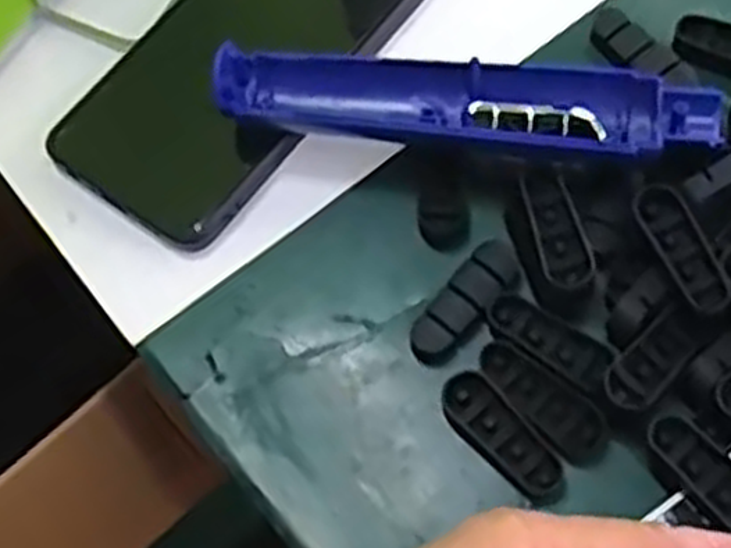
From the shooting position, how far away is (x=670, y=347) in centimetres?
33.4

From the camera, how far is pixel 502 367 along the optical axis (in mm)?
345

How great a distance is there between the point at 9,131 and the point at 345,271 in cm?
14.2

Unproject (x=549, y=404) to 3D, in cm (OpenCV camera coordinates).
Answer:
(6.0, 4.3, 33.9)

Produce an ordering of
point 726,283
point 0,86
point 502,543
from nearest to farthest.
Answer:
point 502,543
point 726,283
point 0,86

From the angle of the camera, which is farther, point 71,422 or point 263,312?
point 71,422

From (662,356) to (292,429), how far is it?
12.5 cm

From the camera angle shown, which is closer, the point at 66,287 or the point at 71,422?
the point at 71,422

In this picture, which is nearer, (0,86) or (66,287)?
(0,86)

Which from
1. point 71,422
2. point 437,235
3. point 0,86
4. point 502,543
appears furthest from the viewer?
point 71,422

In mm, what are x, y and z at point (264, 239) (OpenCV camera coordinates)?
(-36, -12, 380)

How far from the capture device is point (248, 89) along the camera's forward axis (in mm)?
383

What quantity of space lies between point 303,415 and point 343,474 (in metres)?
0.025

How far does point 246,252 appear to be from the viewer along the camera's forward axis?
0.379m

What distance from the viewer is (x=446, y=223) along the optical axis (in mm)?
367

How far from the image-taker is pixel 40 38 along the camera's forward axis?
16.63 inches

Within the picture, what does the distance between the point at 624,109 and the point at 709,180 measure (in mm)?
45

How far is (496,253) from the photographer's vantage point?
0.362m

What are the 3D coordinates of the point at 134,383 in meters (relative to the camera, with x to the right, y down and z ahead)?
(-0.190, 0.090, 0.875)

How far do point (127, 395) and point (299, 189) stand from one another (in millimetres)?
532

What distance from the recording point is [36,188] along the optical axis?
1.297ft

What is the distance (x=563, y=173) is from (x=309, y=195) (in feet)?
0.305

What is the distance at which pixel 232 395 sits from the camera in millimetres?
359
